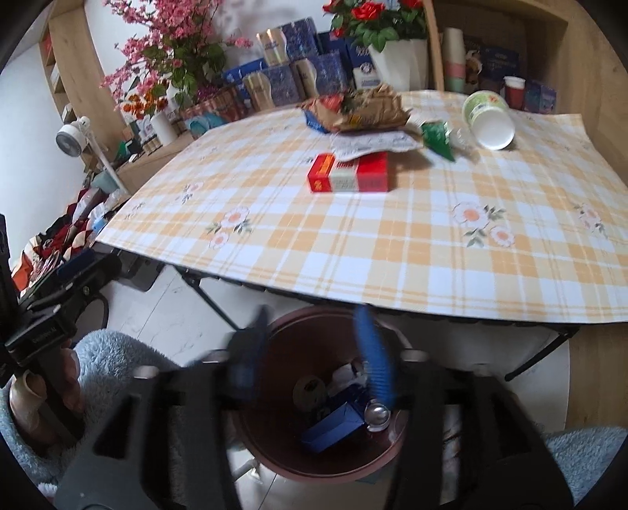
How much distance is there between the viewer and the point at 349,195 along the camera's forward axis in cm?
26.2

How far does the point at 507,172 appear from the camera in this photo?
22.9 centimetres

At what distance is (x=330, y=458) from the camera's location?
28.6 cm

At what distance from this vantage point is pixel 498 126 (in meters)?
0.24

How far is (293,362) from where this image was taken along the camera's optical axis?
0.41 meters

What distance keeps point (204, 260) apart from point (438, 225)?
9.59 inches

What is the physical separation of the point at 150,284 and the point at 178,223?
3.098 ft

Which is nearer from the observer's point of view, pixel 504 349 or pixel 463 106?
pixel 463 106

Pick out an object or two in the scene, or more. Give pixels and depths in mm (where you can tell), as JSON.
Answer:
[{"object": "tipped paper cup", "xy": [489, 120], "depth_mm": 239}, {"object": "blue box", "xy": [334, 427], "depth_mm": 290}, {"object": "red carton", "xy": [348, 172], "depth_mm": 249}, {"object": "receipt", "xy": [372, 142]}, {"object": "crumpled brown paper bag", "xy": [364, 108], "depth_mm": 268}, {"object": "green packet", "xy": [437, 137], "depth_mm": 256}]

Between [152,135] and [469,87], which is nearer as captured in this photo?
[469,87]

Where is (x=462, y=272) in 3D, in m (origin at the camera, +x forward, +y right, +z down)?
(0.166, 0.117, 0.017)

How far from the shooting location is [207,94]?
0.90 meters

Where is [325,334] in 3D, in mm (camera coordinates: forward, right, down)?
(388, 18, 139)

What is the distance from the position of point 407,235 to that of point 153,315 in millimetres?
1093

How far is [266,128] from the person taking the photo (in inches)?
20.91

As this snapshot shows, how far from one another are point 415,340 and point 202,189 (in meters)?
0.62

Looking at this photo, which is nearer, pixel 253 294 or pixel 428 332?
pixel 428 332

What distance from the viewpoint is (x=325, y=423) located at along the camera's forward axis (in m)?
0.30
